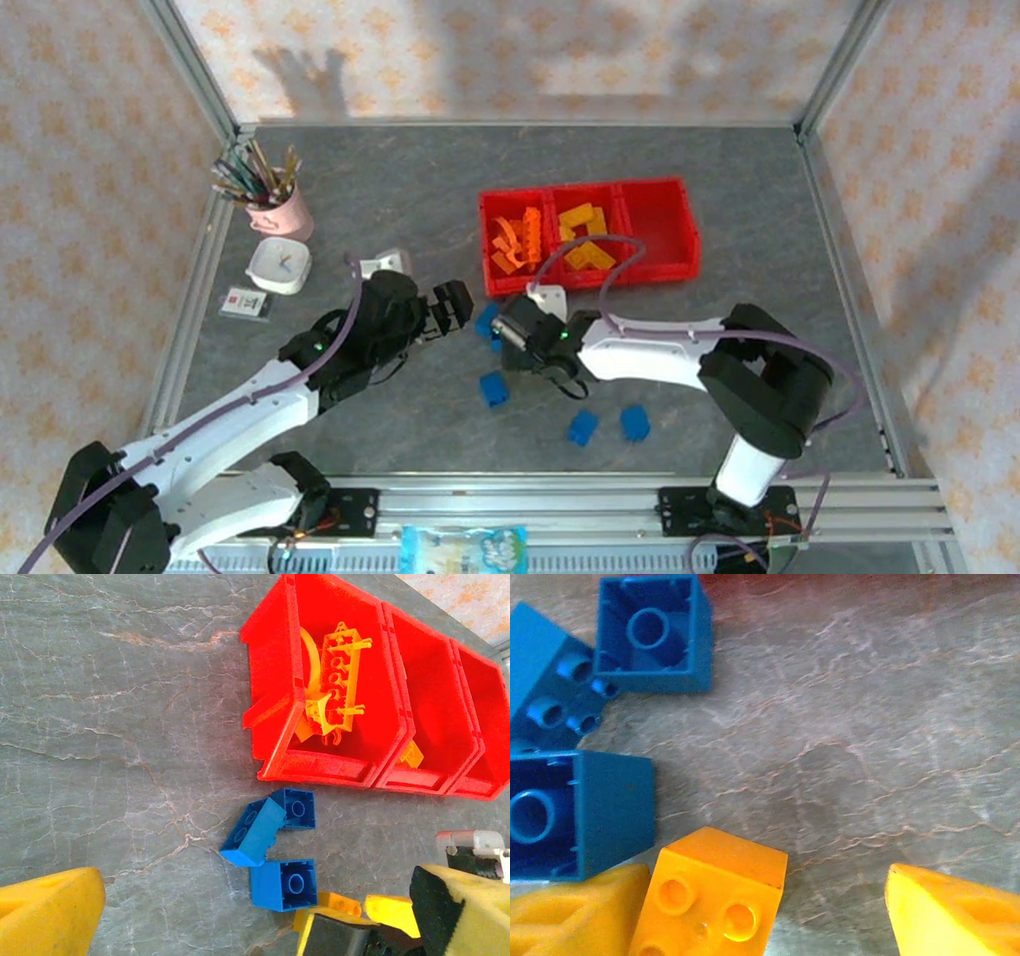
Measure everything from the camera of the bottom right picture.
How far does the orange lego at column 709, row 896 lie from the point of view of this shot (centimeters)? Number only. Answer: 7.4
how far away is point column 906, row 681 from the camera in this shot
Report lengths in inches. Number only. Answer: 4.3
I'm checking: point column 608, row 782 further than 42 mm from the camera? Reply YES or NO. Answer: YES
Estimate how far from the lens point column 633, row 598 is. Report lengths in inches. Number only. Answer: 4.0
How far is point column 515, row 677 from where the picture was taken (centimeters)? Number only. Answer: 9.0
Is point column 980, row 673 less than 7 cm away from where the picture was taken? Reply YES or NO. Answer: NO
